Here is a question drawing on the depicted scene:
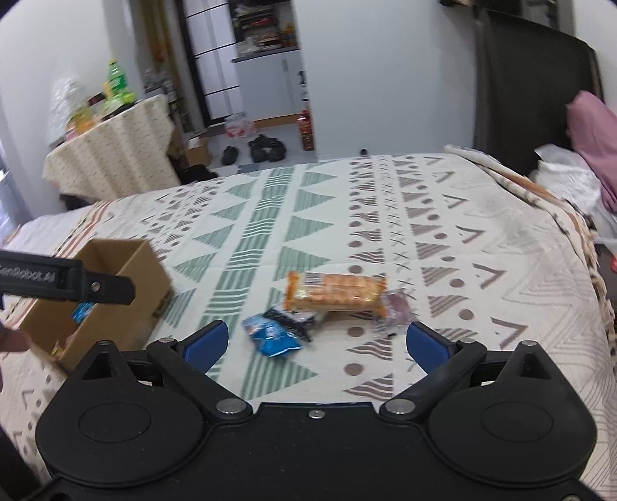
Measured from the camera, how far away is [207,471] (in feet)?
0.121

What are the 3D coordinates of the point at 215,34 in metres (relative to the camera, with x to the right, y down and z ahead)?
(-1.132, -2.451, 2.378)

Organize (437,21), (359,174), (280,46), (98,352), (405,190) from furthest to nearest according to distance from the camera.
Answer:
1. (280,46)
2. (437,21)
3. (359,174)
4. (405,190)
5. (98,352)

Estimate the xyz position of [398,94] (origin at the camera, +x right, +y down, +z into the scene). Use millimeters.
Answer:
(438, -855, 1329)

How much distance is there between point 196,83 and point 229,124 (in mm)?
1039

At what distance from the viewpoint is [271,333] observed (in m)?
0.277

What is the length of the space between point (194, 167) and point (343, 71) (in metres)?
1.087

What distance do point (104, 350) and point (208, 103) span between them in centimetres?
364.3

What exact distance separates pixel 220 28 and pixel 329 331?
3.461m

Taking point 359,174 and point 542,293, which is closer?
point 542,293

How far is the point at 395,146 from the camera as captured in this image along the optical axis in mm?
1535

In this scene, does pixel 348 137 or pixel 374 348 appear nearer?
pixel 374 348

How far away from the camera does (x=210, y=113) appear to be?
3.045 m

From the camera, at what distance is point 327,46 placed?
1210 millimetres

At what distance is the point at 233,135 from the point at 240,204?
88.37 inches

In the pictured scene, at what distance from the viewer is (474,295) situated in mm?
295

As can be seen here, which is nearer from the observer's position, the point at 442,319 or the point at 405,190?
the point at 442,319

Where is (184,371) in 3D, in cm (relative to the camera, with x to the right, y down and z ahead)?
(-3.6, 3.2, 6.8)

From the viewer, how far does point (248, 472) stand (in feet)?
0.125

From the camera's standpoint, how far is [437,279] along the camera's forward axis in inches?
12.91

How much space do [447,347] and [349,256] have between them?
0.981 feet

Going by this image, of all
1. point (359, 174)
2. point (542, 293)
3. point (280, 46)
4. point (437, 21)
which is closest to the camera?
point (542, 293)

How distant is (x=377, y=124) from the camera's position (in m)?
1.467
